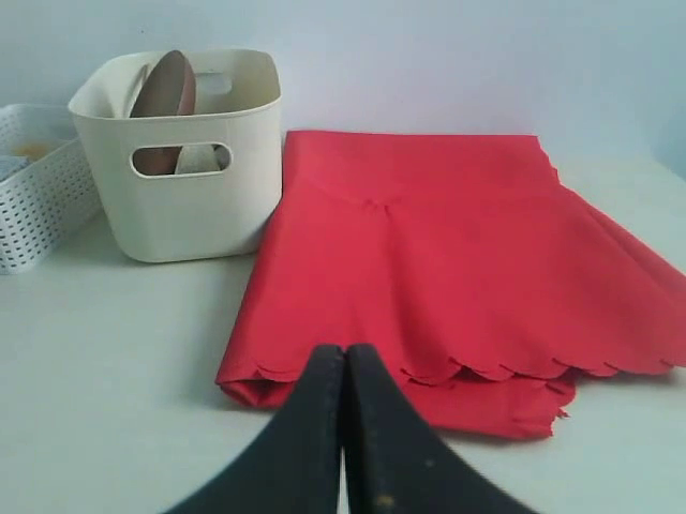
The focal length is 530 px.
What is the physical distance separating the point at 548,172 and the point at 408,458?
1.936 feet

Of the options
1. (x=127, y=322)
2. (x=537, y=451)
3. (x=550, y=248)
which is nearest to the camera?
(x=537, y=451)

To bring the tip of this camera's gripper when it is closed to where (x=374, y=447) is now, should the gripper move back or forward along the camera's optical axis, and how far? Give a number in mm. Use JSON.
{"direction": "back", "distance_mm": 44}

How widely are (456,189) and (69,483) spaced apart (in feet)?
1.472

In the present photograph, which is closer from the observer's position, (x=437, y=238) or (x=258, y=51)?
(x=437, y=238)

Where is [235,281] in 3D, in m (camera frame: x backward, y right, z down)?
(-0.465, -0.092, 0.040)

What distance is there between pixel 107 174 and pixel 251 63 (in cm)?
24.9

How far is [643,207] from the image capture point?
0.581m

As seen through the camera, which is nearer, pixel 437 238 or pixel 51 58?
pixel 437 238

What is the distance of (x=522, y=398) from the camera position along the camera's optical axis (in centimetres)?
34.2

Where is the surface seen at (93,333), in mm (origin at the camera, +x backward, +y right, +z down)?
(-408, -189, 75)

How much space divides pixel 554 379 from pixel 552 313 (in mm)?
63

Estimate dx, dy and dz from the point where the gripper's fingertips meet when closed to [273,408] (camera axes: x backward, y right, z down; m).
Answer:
(-0.221, -0.044, 0.077)

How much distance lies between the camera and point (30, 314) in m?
0.428

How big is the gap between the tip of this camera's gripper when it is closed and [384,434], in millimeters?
41

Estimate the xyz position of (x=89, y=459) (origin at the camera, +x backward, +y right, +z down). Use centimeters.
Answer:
(-30.6, -14.4, 12.9)

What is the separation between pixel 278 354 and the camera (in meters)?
0.365

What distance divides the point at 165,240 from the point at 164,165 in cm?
7.2

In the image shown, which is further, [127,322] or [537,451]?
[127,322]

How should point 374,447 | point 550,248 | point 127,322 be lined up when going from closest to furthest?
1. point 374,447
2. point 127,322
3. point 550,248

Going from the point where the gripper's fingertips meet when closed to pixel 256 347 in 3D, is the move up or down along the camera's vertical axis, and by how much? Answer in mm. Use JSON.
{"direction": "down", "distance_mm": 43}

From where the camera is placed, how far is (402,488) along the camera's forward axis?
0.066 meters

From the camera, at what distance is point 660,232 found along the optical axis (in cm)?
53.3

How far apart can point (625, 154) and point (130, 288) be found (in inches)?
24.39

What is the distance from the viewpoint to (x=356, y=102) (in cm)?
65.5

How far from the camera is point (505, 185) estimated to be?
59.4 cm

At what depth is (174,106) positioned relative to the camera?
1.439 feet
